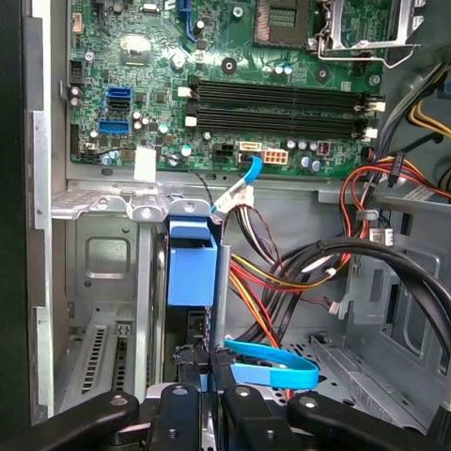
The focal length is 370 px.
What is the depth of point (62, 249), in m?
0.300
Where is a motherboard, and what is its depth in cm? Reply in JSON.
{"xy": [211, 85], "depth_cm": 28.4}
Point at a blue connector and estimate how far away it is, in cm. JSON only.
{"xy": [110, 127], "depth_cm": 28.6}
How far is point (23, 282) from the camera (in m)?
0.143
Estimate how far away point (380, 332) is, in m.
0.292
